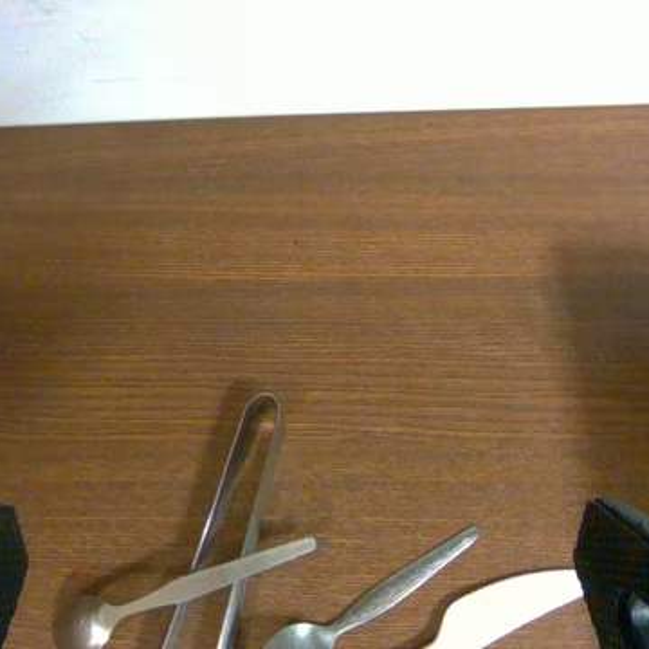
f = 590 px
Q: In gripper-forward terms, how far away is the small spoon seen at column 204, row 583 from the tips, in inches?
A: 5.1
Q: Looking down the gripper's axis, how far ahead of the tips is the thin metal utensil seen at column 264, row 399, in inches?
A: 8.6
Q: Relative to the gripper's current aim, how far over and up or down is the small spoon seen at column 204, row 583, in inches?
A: left by 1.9, down by 6.6
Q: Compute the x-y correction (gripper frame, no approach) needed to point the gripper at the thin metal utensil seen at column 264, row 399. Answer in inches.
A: left by 0.9, down by 4.6
